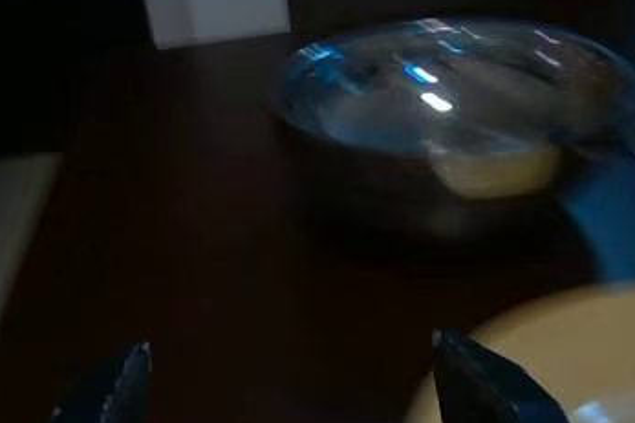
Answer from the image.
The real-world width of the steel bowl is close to 14.0 centimetres.
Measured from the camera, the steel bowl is 37.9 centimetres away.
